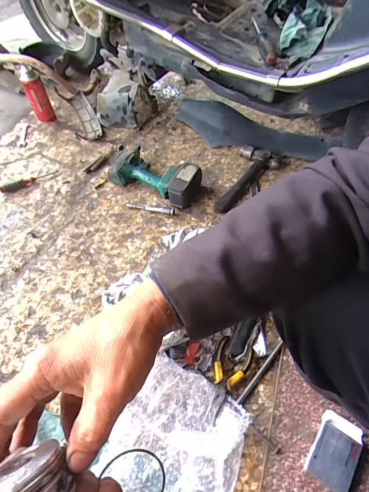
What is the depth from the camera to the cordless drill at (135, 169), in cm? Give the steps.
Edges: (115, 159), (198, 191)
True size across the view: about 24.7 cm
Size in pixels = sqrt((198 - 115)^2 + (191 - 159)^2) = 89 px
Focal length: about 310 px
Depth = focal length * true size / size in pixels = 310 * 24.7 / 89 = 86.0 cm
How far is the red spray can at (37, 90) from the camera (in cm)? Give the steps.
Edges: (22, 65), (48, 122)
True size across the view: about 19.8 cm
Size in pixels = sqrt((48 - 22)^2 + (122 - 65)^2) = 63 px
Depth = focal length * true size / size in pixels = 310 * 19.8 / 63 = 97.4 cm
